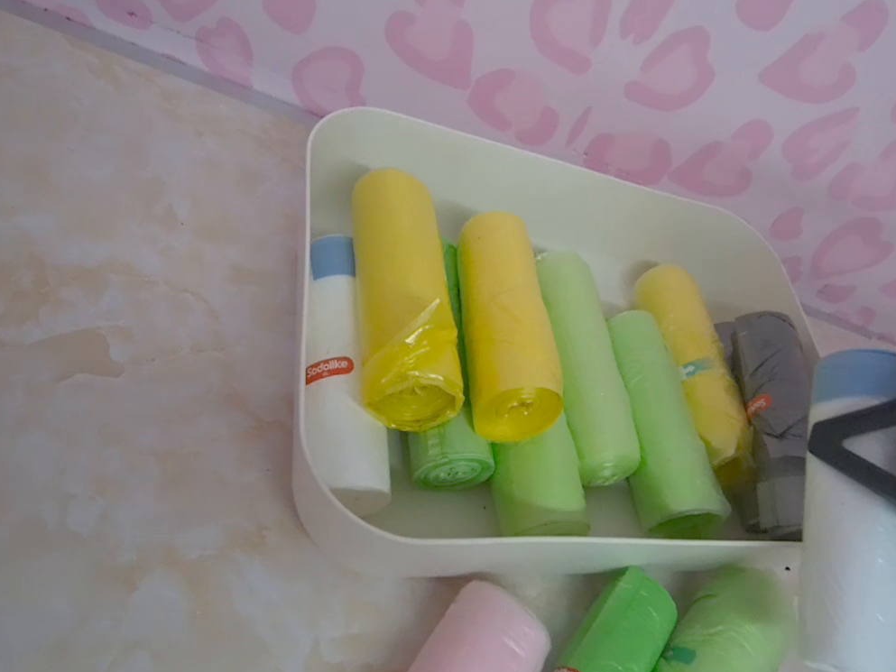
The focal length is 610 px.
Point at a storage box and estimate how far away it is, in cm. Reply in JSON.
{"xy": [629, 228], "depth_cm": 46.5}
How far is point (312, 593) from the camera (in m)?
0.296
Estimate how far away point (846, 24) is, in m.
0.423
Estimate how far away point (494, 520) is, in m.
0.350
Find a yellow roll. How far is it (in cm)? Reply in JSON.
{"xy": [412, 375], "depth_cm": 28.0}
